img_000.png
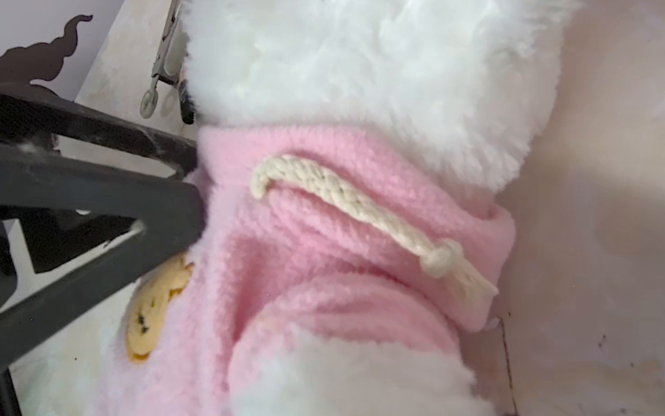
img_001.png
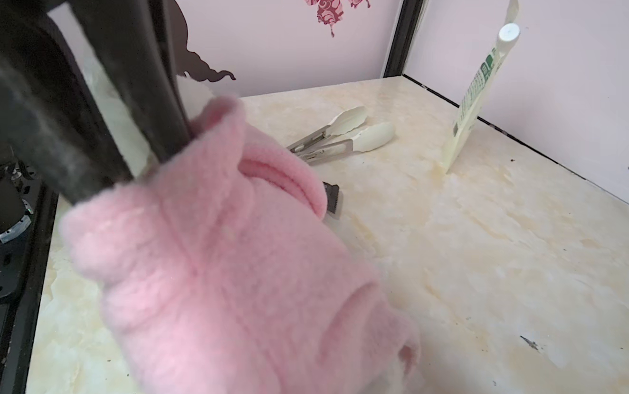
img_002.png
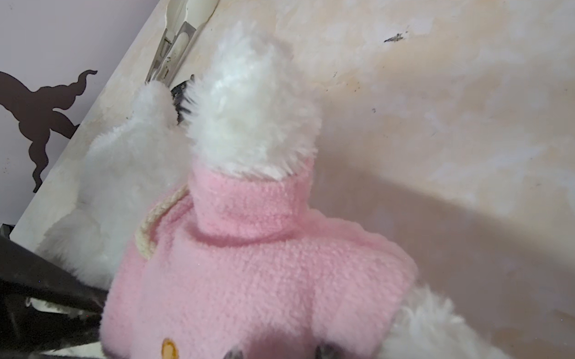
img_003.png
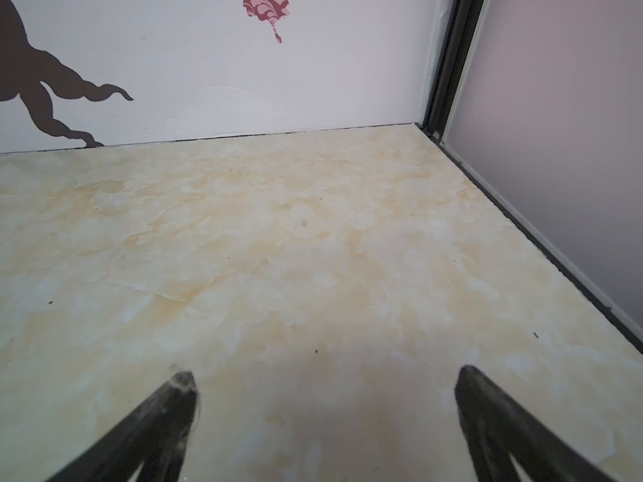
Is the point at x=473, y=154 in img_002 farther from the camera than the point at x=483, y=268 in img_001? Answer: No
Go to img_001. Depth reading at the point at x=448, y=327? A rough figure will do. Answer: 319 millimeters
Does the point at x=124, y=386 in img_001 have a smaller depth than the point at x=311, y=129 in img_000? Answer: No
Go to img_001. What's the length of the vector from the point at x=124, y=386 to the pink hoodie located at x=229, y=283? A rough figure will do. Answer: 241 millimeters
